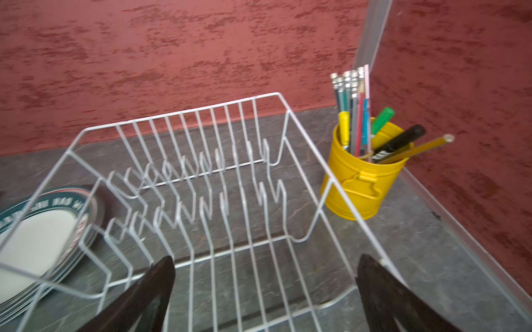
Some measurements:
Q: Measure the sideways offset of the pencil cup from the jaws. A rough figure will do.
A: It's 12 cm right.
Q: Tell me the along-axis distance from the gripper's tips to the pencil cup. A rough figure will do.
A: 12 cm in the pointing direction.
